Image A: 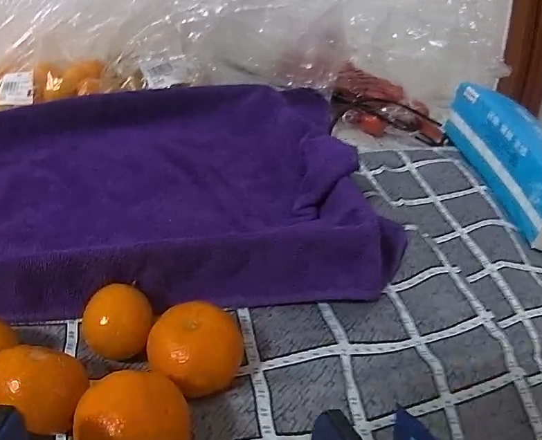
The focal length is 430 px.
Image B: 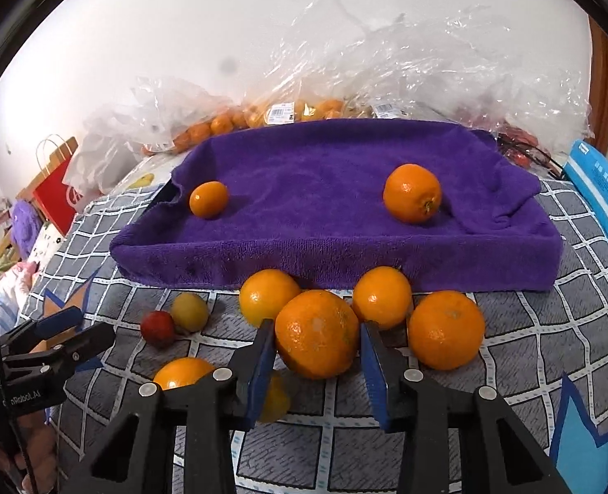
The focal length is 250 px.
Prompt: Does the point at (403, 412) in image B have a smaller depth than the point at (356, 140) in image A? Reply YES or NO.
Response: YES

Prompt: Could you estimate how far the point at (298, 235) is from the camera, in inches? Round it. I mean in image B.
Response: 7

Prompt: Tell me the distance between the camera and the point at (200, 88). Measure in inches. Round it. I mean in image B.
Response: 13

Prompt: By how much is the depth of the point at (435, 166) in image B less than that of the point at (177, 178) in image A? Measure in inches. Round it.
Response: 2

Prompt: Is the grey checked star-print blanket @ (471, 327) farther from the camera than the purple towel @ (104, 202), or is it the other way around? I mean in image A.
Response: purple towel

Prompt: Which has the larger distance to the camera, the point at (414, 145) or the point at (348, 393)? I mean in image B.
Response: point at (414, 145)

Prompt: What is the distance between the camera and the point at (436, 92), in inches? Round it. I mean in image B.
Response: 10

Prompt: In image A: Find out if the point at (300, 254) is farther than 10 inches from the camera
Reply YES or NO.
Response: NO

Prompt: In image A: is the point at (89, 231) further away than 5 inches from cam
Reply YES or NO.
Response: YES

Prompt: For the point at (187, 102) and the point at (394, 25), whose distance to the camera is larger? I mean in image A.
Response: point at (394, 25)

